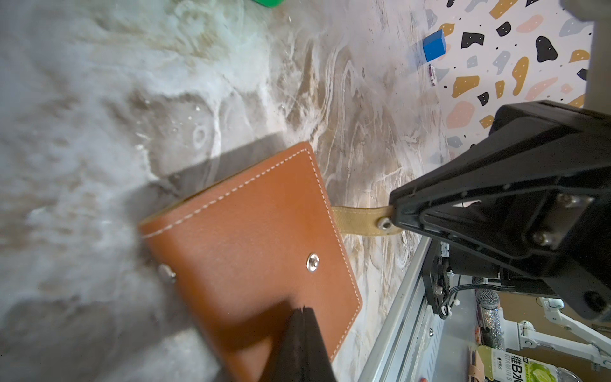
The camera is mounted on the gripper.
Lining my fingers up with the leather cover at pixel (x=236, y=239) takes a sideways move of 2.4 cm left.
